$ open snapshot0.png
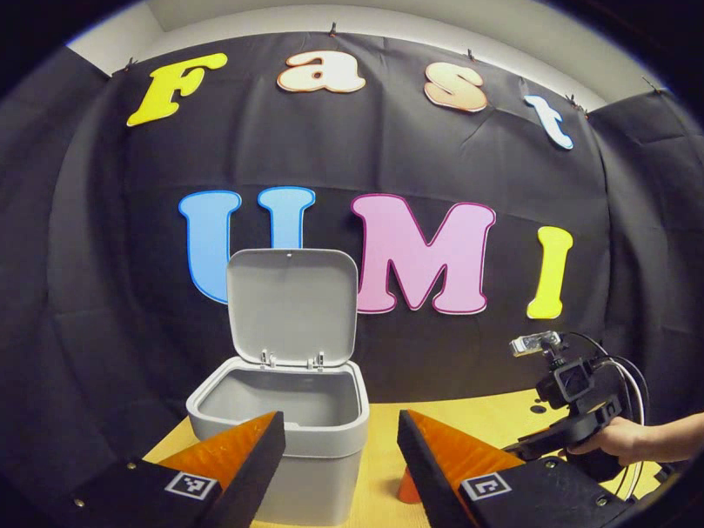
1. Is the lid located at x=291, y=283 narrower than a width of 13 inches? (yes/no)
Yes.
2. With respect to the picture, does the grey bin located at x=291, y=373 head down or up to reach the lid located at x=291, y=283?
Up.
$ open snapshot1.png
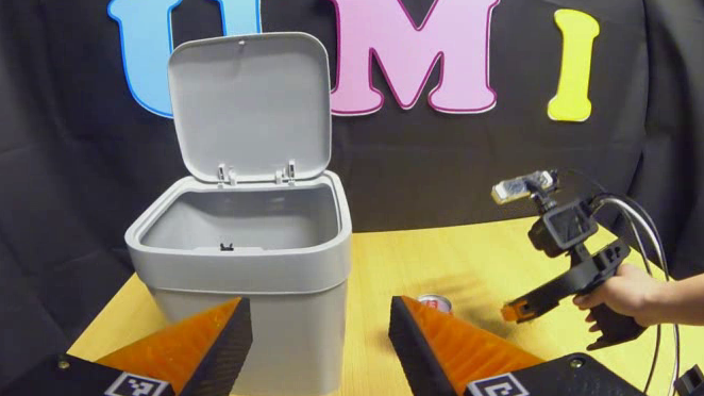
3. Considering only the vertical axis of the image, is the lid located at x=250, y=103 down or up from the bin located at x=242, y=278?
Up.
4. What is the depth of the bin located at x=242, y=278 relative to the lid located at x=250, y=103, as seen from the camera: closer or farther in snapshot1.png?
Closer.
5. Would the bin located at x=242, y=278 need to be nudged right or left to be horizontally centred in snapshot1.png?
Right.
